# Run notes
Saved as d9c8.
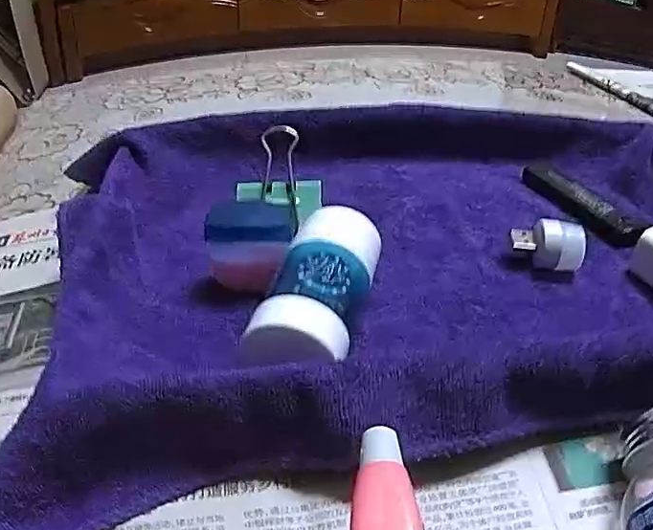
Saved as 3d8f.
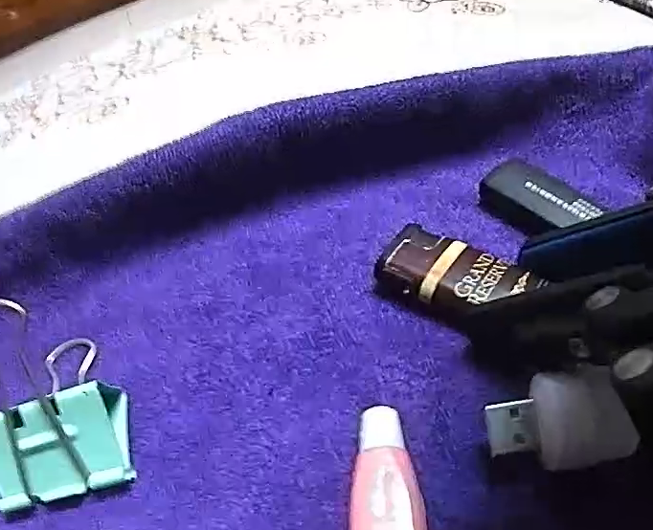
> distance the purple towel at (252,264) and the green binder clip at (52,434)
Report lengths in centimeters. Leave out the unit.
8.2
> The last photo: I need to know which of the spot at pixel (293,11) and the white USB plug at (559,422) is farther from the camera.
spot at pixel (293,11)
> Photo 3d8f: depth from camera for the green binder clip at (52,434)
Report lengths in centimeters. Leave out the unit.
13.9
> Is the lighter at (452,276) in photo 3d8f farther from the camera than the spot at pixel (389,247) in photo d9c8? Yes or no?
no
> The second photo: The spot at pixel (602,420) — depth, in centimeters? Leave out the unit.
11.6
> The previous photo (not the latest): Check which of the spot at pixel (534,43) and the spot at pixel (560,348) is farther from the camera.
spot at pixel (534,43)
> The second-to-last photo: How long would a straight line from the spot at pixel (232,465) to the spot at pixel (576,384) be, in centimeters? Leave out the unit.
11.8
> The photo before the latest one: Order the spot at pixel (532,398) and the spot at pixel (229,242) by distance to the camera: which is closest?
spot at pixel (532,398)
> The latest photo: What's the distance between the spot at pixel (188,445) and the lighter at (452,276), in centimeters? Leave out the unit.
8.5
